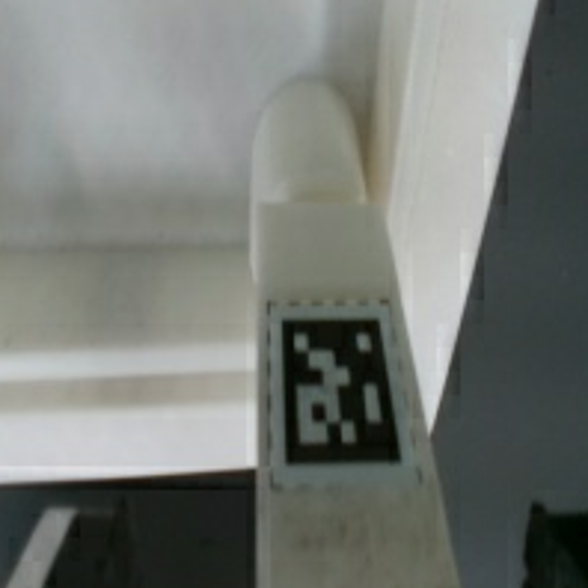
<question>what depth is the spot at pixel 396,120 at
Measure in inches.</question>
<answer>4.6</answer>
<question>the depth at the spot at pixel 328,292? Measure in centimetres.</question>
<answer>10.0</answer>
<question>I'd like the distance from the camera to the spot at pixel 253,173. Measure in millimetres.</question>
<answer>133</answer>
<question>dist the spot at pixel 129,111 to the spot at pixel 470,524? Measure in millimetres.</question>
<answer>202</answer>
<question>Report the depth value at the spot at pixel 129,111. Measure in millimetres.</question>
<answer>134</answer>
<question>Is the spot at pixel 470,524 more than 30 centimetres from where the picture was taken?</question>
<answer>Nope.</answer>
